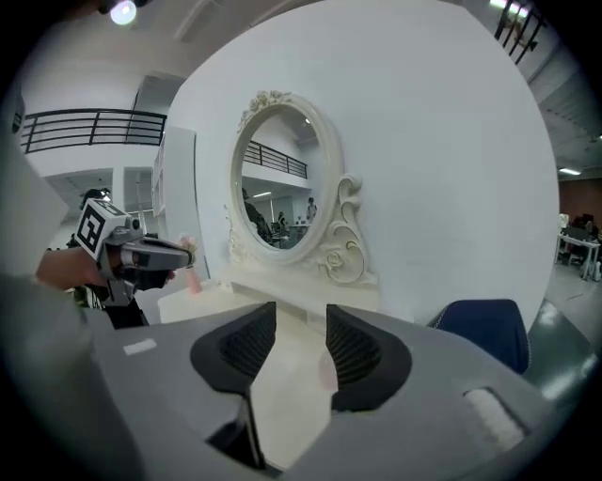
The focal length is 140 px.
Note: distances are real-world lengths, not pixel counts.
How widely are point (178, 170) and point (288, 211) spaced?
1.010m

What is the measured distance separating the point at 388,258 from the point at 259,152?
2.068 ft

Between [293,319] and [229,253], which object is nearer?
[293,319]

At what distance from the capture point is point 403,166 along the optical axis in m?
0.290

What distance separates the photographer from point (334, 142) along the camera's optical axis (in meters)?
0.347

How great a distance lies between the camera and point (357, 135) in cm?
32.7

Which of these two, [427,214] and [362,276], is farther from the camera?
[362,276]

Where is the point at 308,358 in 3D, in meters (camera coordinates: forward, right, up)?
(0.279, 0.017, -0.288)

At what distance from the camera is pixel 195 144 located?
34.53 inches

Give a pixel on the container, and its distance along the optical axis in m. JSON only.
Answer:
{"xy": [324, 369], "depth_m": 0.246}

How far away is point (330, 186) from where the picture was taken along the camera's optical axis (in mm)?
371

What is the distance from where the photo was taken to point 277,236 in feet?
1.882

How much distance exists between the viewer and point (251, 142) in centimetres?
55.3

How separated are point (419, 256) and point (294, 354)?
407mm

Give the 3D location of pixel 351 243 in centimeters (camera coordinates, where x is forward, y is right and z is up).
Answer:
(38.0, 14.0, -1.6)

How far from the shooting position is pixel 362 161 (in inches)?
13.35

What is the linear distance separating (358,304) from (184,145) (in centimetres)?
148.0

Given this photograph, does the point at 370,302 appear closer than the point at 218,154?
Yes
